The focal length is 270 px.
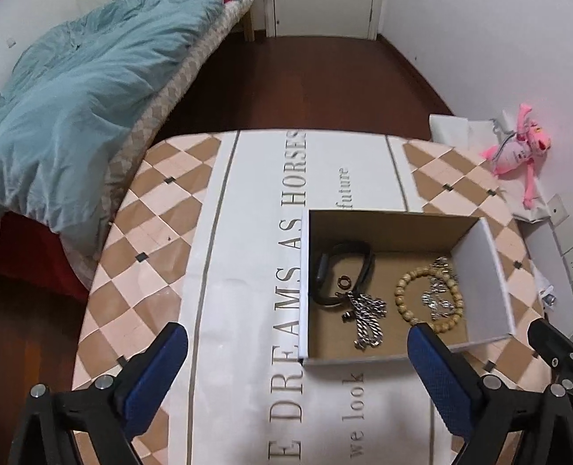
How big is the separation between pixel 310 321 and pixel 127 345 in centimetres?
19.2

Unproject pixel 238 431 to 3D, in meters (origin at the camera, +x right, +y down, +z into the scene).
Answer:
(-0.044, 0.173, 0.188)

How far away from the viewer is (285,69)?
1447 mm

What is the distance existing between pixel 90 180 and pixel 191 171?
0.500 ft

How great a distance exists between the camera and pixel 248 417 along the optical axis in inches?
7.71

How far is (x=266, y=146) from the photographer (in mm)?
374

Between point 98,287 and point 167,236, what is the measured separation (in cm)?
11.1

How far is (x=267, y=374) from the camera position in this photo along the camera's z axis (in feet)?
0.714

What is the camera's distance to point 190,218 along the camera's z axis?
311mm

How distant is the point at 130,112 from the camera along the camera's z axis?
1.338 ft

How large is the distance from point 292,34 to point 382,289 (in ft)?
7.752

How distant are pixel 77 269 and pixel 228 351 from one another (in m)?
0.333

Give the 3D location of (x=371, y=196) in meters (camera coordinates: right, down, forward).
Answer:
(0.104, -0.044, 0.320)

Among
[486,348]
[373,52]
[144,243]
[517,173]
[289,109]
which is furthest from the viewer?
[373,52]

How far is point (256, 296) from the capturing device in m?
0.258

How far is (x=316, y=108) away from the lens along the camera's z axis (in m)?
1.188

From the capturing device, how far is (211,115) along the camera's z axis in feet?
3.903

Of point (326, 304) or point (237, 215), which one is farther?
point (237, 215)

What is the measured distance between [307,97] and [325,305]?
4.124ft

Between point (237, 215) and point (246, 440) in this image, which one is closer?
point (246, 440)

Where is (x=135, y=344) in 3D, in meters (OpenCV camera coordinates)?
(-0.156, 0.113, 0.230)

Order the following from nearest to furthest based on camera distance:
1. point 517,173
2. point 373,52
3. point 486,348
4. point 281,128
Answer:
point 486,348
point 517,173
point 281,128
point 373,52

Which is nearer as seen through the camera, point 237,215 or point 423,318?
point 423,318
